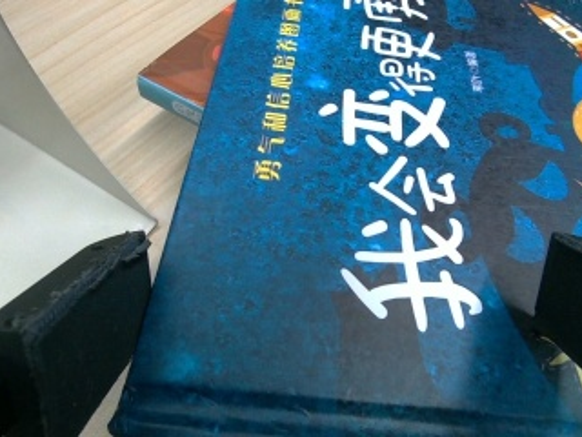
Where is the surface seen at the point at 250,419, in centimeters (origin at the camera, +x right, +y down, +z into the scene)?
(-0.7, 3.6, 7.2)

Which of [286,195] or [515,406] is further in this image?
[286,195]

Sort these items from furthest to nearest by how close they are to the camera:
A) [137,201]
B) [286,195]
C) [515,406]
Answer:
[137,201] > [286,195] > [515,406]

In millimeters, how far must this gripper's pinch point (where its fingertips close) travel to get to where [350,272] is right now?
27

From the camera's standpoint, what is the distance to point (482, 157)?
10.7 cm

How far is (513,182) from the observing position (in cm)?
10.2

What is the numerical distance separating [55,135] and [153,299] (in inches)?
3.60

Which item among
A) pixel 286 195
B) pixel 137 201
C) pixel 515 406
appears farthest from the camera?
pixel 137 201

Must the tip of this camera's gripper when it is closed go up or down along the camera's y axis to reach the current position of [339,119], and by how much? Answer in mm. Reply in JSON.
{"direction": "up", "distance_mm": 36}

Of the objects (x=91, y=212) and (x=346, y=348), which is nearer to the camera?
(x=346, y=348)

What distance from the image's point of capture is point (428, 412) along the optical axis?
7.3 cm

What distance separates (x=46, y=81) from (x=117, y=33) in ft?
0.145

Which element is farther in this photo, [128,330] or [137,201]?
[137,201]

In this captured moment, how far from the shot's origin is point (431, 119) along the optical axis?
4.55 inches

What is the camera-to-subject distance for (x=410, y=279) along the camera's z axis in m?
0.086

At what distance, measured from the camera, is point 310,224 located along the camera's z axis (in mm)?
92

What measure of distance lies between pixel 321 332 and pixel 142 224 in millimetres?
96

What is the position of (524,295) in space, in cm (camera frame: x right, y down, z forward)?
(5.3, 1.7, 8.6)

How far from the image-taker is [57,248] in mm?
143

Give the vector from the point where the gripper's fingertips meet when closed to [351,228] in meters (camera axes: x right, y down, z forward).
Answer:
(-0.001, -0.005, -0.021)

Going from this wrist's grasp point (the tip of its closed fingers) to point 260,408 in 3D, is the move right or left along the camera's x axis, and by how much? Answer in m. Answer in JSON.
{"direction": "left", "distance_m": 0.020}

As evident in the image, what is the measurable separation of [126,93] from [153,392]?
15.3 centimetres

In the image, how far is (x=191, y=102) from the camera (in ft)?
0.439

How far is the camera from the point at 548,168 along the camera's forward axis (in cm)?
10.7

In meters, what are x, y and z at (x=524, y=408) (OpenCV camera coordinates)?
(0.045, 0.037, 0.074)

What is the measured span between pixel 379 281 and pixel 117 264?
5.3 centimetres
